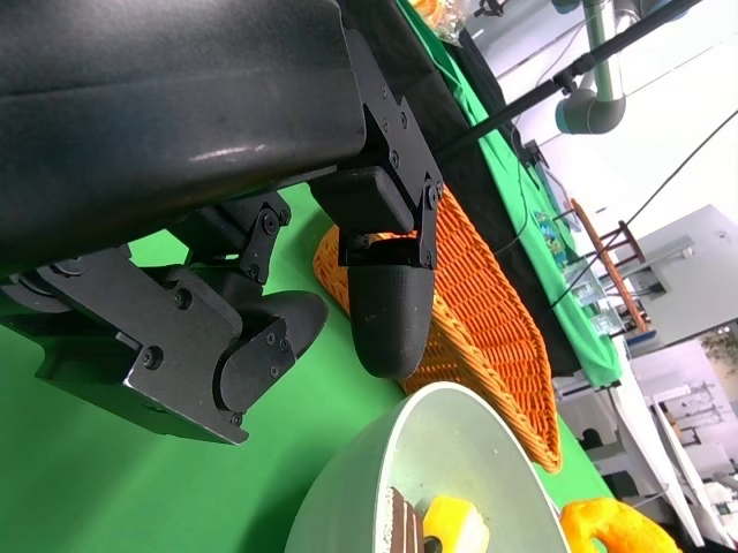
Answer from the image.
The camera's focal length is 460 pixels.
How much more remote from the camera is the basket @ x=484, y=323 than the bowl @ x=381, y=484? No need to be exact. approximately 348 millimeters
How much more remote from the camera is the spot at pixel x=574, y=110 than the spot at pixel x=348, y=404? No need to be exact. approximately 1090 millimeters
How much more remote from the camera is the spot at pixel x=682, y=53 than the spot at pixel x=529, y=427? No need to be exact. approximately 1318 millimeters
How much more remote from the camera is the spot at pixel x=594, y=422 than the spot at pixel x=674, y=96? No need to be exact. approximately 331 millimeters
